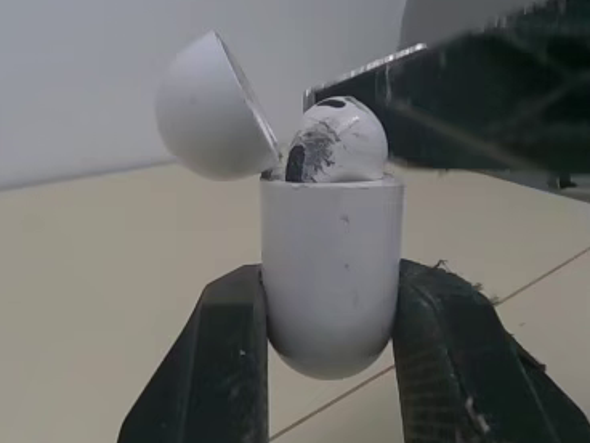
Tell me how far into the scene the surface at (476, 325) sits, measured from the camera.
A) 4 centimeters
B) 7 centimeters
B)

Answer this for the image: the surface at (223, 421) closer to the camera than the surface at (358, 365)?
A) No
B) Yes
B)

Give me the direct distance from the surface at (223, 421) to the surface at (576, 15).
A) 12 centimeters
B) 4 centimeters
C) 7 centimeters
C)

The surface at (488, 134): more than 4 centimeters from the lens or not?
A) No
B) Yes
B)

